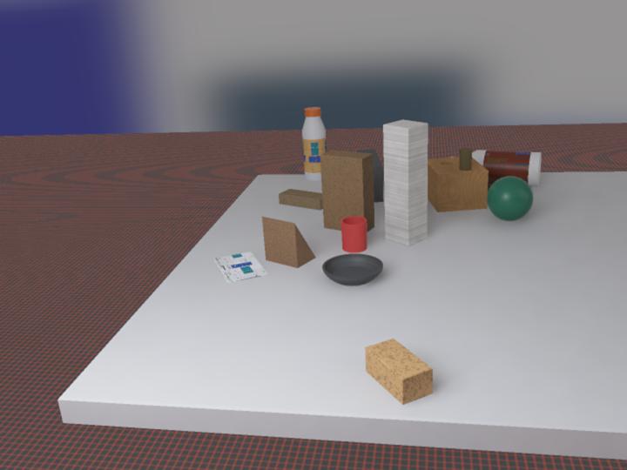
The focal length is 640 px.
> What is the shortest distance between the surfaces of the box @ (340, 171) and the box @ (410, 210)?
approx. 36 millimetres
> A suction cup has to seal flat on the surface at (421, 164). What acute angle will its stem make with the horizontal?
approx. 0°
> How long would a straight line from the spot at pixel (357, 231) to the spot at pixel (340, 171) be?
approx. 108 millimetres
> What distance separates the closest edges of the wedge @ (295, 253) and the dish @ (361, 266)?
approx. 42 millimetres
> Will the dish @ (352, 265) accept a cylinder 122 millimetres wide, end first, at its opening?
no
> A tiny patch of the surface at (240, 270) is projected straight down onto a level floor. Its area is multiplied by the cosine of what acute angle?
approx. 0°
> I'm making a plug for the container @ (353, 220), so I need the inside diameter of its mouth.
approx. 31 millimetres
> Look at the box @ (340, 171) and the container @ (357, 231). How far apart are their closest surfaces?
approx. 35 millimetres
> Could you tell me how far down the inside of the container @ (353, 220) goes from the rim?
approx. 34 millimetres
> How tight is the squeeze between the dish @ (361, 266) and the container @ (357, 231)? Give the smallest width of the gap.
approx. 43 millimetres
